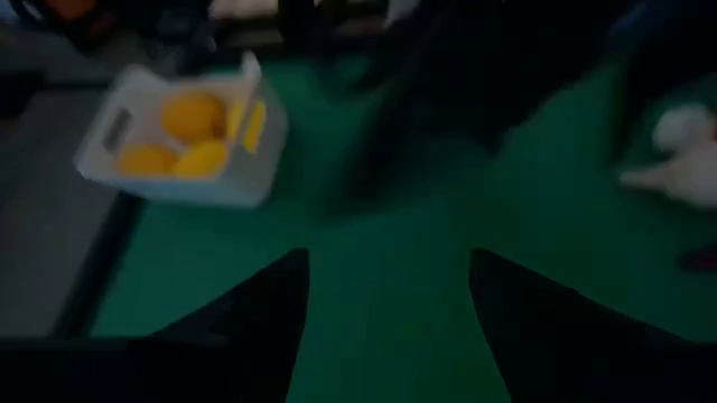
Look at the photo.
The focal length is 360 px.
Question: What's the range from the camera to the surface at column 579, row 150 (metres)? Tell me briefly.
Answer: The camera is separated from the surface at column 579, row 150 by 0.290 m.

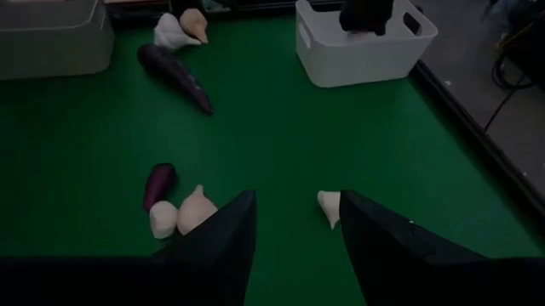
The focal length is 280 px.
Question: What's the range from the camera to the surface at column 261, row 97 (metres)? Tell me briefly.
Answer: The camera is separated from the surface at column 261, row 97 by 0.422 m.

